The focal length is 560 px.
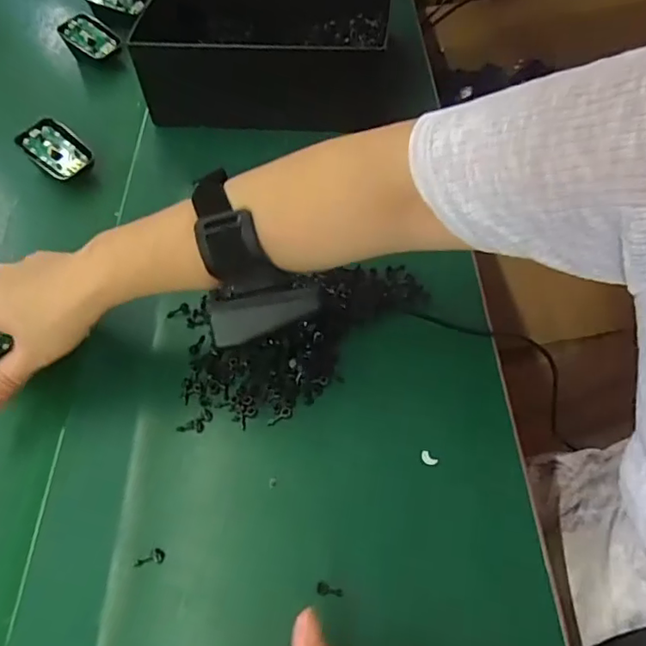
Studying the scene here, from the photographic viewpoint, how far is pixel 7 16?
1.244 metres

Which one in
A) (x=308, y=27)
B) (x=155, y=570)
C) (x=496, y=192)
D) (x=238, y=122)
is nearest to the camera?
(x=496, y=192)

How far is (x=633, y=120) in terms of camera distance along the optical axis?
0.220 meters

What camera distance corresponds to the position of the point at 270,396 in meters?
0.386

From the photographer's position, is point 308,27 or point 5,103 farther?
point 5,103

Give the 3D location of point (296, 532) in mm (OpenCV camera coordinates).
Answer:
(-16, 124, 338)

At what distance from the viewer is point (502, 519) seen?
13.08 inches

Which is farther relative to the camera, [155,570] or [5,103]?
[5,103]

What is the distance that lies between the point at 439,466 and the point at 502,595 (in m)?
0.077

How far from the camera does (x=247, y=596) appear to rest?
320mm

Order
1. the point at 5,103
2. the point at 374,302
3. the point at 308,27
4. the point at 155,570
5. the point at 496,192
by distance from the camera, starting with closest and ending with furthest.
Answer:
the point at 496,192 < the point at 155,570 < the point at 374,302 < the point at 308,27 < the point at 5,103

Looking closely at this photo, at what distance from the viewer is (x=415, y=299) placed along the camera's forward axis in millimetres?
426

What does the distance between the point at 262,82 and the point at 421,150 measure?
0.267m

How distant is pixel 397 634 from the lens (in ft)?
0.998

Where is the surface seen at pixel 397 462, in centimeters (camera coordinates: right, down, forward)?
(4.7, 8.7, 35.8)

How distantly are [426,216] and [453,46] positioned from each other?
673 millimetres

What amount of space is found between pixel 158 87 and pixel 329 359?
313 mm

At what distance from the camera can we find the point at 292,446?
366mm

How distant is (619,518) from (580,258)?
0.604 ft

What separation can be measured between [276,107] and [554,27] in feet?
1.854

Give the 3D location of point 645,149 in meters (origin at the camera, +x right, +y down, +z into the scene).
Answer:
(0.125, -0.067, 0.219)

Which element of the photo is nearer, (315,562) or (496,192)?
(496,192)

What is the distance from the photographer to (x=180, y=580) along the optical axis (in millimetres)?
325
